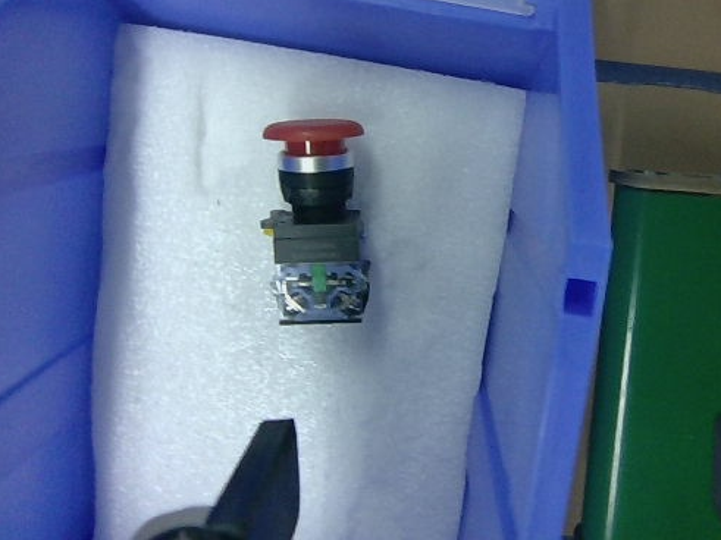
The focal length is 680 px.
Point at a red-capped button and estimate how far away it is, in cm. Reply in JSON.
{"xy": [307, 137], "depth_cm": 24.8}
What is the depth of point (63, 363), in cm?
27.5
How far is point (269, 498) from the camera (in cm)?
12.4
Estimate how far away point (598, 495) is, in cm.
27.3
